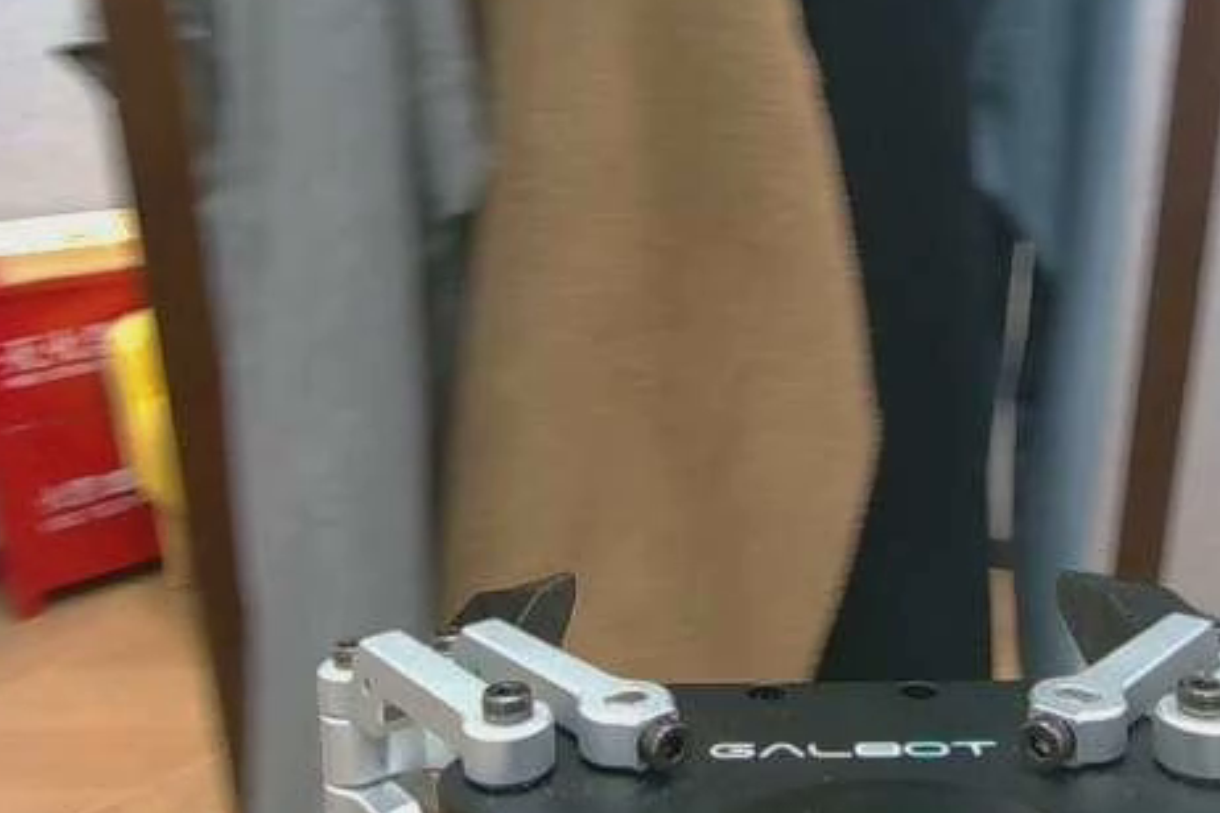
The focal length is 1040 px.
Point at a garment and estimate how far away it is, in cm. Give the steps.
Position in the image: (664, 434)
Opposite edges: (488, 193), (839, 192)
Span in the image = sqrt((839 - 488)**2 + (193 - 192)**2) = 351 px
Real span ~ 11.5 cm
Distance from the camera = focal length * real span / span in the image = 1040 * 11.5 / 351 = 34.1 cm
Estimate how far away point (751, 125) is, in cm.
33.7
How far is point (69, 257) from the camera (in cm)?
145.9
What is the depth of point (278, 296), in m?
0.31
